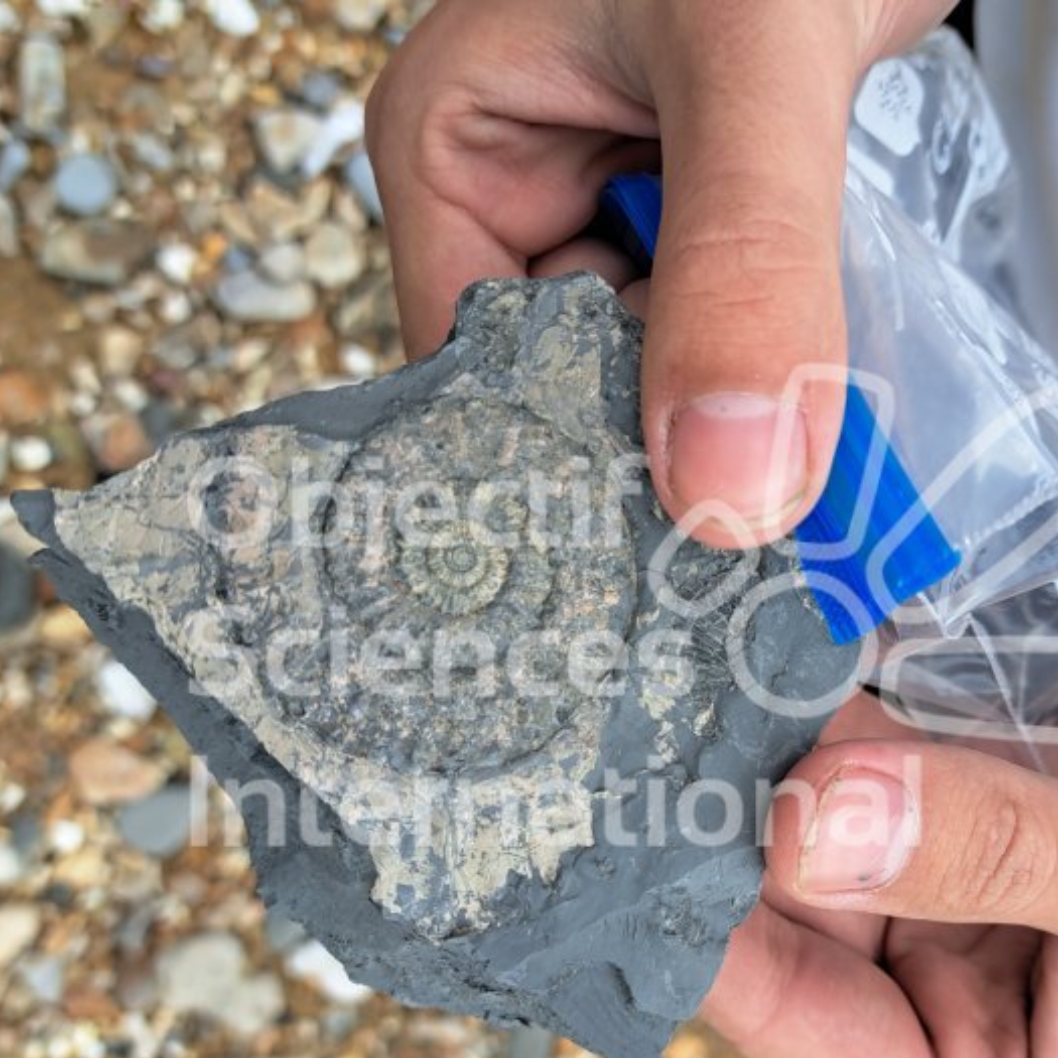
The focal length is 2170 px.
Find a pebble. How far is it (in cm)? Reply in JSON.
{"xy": [218, 984], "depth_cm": 88.6}
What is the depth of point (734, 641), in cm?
59.9
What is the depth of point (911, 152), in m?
0.776
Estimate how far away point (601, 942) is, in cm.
60.0
